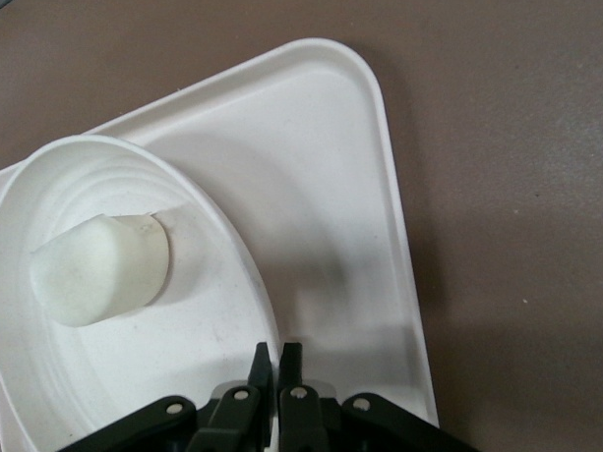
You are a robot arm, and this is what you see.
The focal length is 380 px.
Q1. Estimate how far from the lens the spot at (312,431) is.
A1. roughly 9.2cm

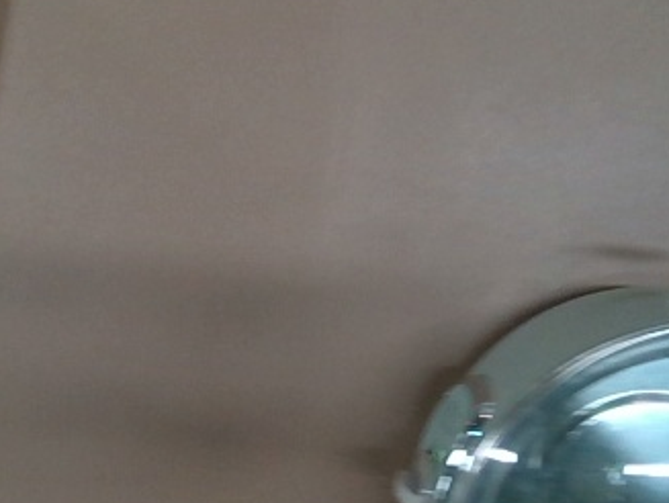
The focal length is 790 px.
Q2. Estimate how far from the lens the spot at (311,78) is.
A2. roughly 48.0cm

